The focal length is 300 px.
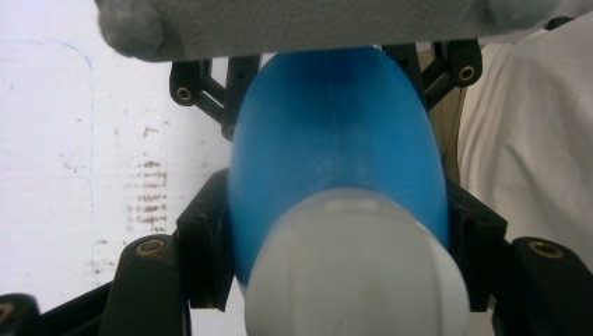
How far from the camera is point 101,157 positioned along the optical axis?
305mm

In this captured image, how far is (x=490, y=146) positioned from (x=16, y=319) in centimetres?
44.9

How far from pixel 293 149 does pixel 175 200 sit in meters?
0.268

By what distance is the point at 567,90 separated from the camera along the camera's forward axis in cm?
31.2

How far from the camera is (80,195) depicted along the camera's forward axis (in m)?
0.307

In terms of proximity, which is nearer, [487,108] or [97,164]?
[97,164]

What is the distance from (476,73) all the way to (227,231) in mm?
98

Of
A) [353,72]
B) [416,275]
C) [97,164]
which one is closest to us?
[416,275]

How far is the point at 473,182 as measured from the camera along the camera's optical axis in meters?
0.403

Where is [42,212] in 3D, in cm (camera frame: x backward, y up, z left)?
(-30.9, -4.5, 26.0)

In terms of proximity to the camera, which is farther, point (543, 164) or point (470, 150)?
point (470, 150)

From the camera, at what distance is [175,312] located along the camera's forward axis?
52mm

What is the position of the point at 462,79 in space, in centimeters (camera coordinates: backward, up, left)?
(-10.7, 3.2, -5.9)

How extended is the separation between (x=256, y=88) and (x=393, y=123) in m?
0.037

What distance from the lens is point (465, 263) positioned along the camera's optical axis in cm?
7.3

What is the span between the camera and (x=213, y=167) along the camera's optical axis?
0.999 ft

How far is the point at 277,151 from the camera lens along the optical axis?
7.1 centimetres

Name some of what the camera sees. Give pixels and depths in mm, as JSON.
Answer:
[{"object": "white cap", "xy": [357, 270], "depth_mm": 52}]
